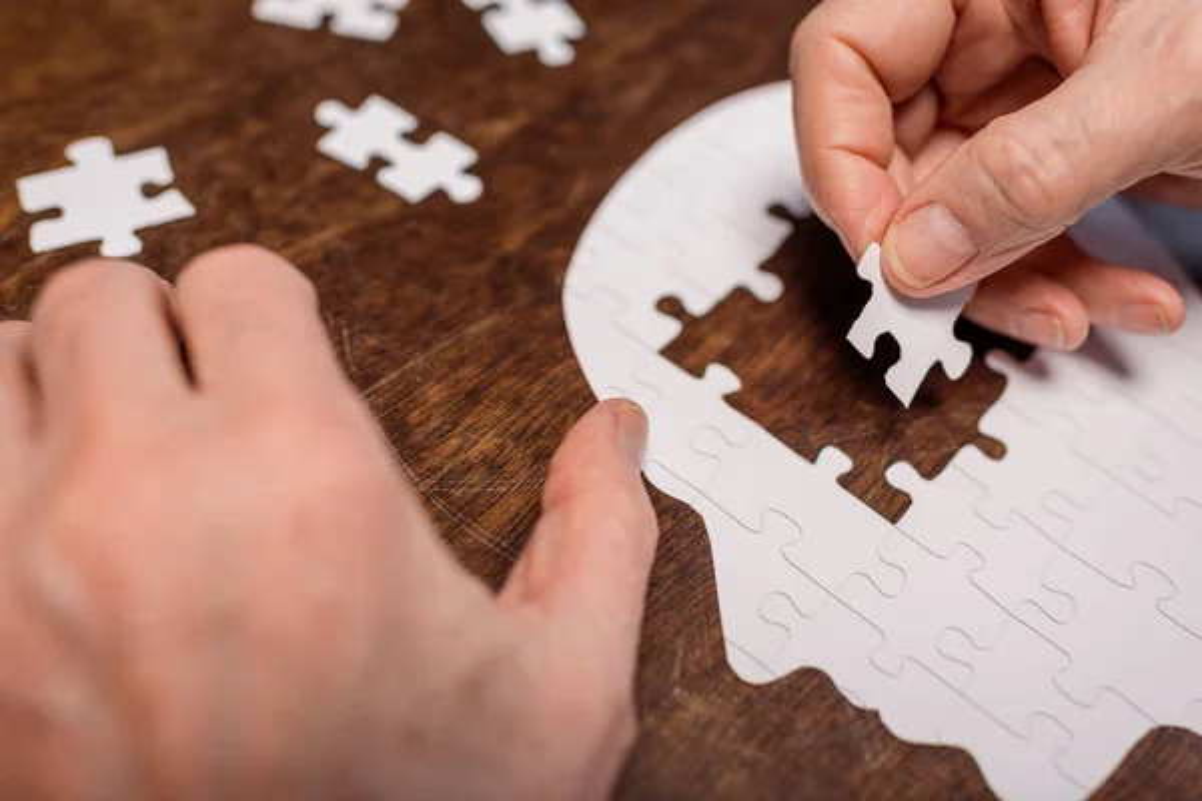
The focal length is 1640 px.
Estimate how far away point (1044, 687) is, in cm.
23.6
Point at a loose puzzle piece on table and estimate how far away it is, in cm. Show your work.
Location: (103, 199)
Edge pixels: (25, 209), (181, 193)
Size in pixels = sqrt((181 - 25)**2 + (209 - 193)**2) = 157 px
Physical size ~ 2.6 cm
Distance = focal length * physical size / size in pixels = 1640 * 2.6 / 157 = 27.2 cm
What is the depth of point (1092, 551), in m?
0.250
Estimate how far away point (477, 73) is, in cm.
30.5
